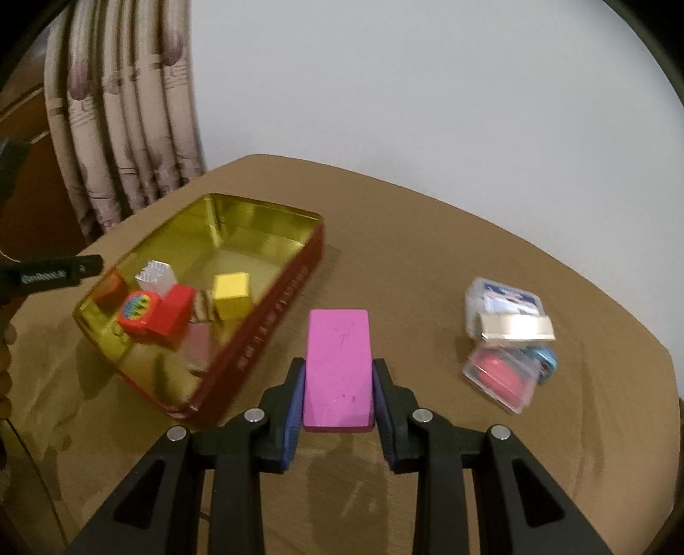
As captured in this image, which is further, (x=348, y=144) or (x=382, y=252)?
(x=348, y=144)

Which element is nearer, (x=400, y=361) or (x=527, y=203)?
(x=400, y=361)

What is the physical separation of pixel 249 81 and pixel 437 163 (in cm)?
50.9

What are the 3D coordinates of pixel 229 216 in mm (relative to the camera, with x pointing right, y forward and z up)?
(-162, 349, 108)

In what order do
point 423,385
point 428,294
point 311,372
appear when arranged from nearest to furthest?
point 311,372 < point 423,385 < point 428,294

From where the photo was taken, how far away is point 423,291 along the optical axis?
11.92 inches

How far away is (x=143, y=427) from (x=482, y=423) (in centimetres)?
31.8

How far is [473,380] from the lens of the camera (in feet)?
0.705

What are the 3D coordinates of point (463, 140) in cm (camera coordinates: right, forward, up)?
(21.4, 36.8, 26.1)

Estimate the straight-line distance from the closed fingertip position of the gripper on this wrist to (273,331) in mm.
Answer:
133

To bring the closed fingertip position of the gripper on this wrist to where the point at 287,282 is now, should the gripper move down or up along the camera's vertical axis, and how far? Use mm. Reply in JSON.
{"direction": "up", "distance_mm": 44}

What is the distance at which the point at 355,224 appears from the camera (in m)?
0.390

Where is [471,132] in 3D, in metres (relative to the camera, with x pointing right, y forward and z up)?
(0.226, 0.352, 0.272)

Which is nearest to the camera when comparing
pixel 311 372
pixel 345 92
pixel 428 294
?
pixel 311 372

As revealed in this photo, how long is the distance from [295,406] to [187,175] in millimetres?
927

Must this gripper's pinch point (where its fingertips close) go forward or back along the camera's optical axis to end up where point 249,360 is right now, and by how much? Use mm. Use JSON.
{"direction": "forward", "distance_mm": 77}

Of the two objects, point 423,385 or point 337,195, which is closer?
point 423,385

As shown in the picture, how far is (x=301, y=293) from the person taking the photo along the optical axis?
28.8 centimetres

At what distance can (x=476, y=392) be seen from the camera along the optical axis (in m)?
0.215

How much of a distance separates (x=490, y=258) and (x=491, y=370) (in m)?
0.217

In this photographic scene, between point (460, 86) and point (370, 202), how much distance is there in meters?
0.276

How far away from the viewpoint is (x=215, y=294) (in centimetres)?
22.8

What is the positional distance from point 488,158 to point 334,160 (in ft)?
1.079

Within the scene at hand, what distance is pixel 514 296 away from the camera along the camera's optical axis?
235 millimetres

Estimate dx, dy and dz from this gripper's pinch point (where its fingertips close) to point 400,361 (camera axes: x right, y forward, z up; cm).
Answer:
(5.6, 11.1, -3.2)

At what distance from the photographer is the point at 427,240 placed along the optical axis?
0.375m

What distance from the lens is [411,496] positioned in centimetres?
15.7
